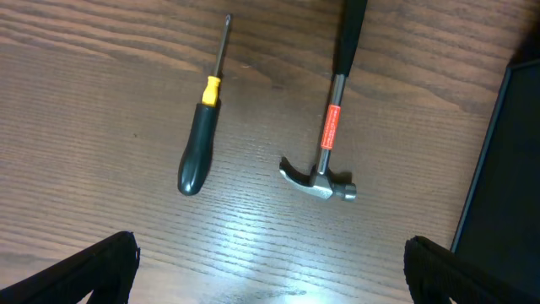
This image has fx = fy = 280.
If the camera image is displayed rotated a half-turn, which side, left or right, would the hammer @ (317, 185) be on relative to the screwdriver @ (196, 160)? Return JSON.
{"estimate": "left"}
Name the side of the screwdriver @ (196, 160) where the hammer @ (317, 185) is, right or left. Return JSON.
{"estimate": "right"}
